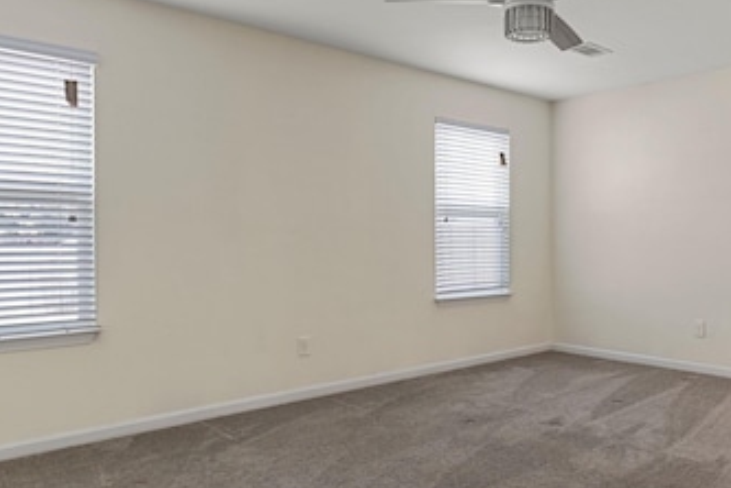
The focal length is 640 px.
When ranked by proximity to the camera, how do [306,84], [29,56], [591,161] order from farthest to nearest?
[591,161]
[306,84]
[29,56]

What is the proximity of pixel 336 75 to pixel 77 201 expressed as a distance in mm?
1984

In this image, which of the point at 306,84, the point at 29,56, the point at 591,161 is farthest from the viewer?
the point at 591,161

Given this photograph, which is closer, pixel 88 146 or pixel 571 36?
pixel 571 36

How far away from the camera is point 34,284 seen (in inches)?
155

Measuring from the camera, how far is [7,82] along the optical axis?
3853mm

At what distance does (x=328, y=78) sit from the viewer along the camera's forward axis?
4.96 metres

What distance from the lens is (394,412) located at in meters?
4.37

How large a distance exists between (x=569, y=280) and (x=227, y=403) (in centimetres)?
351

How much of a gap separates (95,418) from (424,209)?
110 inches

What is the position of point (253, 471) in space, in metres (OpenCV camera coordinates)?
(-0.53, 1.15, 3.44)

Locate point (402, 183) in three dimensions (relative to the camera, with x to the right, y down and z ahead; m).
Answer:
(0.34, -0.50, 5.37)

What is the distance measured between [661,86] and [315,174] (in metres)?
3.16

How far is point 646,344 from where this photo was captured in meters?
5.53

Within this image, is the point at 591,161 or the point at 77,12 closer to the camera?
the point at 77,12

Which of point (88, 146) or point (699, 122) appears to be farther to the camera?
point (699, 122)

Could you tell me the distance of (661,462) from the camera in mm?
3144

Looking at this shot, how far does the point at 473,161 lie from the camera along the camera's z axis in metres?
5.88

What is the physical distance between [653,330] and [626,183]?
1.39 metres

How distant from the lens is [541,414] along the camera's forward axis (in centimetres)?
416

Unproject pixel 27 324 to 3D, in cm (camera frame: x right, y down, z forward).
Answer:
(-178, 44, 392)

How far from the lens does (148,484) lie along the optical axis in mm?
3344

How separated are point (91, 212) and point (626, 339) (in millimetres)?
4436
